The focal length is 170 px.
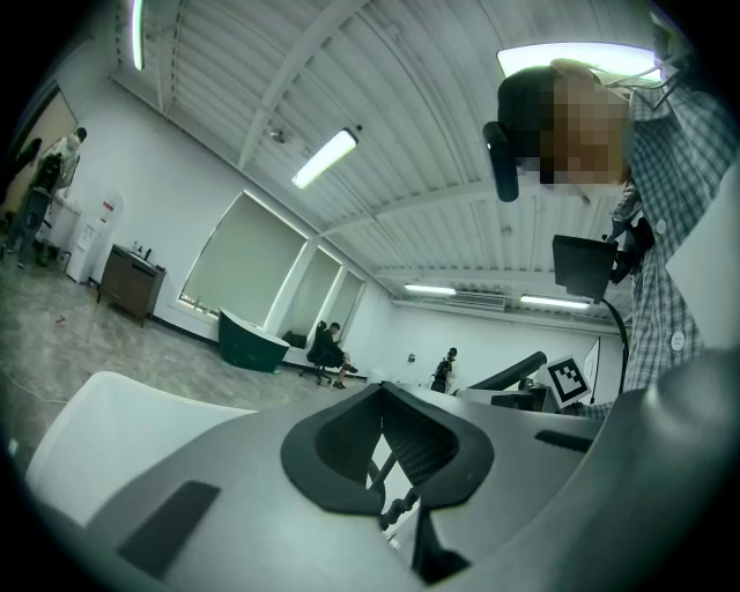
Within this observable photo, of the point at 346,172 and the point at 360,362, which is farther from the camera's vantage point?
the point at 360,362

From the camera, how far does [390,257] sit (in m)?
3.913

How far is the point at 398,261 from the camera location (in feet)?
13.040

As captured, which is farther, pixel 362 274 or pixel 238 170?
pixel 362 274

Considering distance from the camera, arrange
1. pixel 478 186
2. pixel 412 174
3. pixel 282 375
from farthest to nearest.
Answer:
pixel 282 375 > pixel 412 174 > pixel 478 186

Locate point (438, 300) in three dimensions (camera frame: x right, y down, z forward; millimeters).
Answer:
(1726, 145, 4669)

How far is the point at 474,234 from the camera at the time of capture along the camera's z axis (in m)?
2.386

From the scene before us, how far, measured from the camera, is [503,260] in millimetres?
2622

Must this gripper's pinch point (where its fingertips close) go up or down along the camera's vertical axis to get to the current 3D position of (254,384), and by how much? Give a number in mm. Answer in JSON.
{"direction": "down", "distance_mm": 1172}

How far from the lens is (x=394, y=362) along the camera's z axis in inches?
189.93

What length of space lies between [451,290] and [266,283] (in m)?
3.797

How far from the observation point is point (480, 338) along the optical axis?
3.861m

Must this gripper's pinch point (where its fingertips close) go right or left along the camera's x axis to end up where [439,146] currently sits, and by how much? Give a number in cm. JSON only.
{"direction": "right", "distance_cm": 64.3}

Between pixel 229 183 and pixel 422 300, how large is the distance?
532.5 centimetres

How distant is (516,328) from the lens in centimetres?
345.1

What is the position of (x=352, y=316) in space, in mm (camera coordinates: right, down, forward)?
(-629, 561, 4506)

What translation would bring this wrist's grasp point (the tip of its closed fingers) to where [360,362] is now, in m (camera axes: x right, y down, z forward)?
(-0.457, 1.845, 4.585)

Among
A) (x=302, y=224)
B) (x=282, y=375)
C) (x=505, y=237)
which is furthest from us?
(x=302, y=224)

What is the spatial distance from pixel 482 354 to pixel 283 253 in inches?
196.27

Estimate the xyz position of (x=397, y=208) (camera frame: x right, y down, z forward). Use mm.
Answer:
(285, -1177, 2235)

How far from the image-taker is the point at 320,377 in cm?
327.0

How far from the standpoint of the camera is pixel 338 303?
168.44 inches

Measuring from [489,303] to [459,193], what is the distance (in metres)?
2.752

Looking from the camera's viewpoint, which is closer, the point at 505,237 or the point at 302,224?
the point at 505,237

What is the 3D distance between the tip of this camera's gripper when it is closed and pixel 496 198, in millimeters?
2148

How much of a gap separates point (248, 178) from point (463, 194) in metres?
3.642

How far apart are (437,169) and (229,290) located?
3.725 meters
